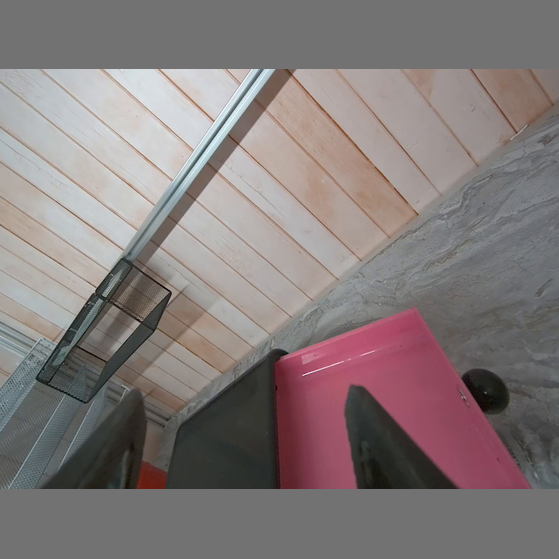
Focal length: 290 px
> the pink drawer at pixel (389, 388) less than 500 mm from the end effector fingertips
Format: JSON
{"value": true}
